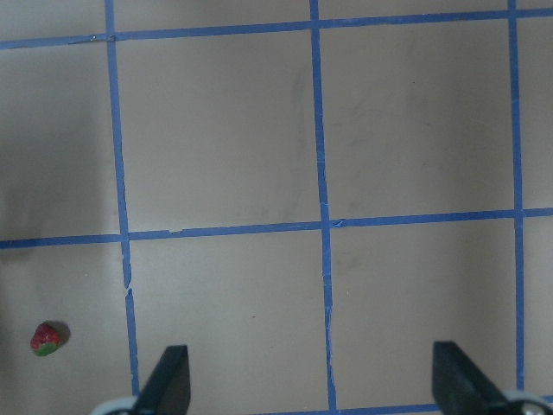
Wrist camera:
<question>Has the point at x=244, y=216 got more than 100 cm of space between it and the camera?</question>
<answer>no</answer>
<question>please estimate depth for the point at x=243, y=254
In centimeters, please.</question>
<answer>Its depth is about 48.9 cm.</answer>
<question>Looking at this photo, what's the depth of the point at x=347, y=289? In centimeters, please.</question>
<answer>That's 49.4 cm.</answer>
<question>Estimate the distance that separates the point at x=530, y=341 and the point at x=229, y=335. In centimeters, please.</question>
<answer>Roughly 37.7 cm.</answer>
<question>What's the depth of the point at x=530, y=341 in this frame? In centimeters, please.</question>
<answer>Its depth is about 50.0 cm.</answer>
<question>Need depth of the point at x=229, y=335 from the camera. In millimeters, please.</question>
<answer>Depth: 495 mm.</answer>
